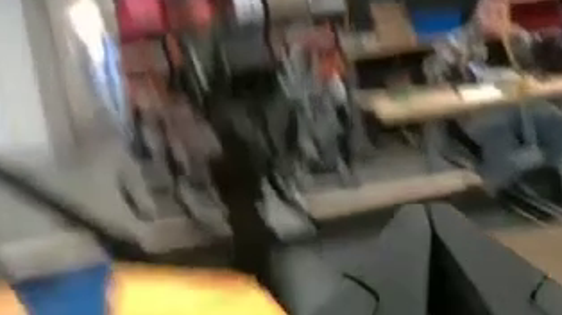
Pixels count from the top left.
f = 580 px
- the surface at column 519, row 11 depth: 3.53 metres
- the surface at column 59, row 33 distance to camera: 4.31 metres
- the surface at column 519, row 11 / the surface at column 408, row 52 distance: 0.77 metres
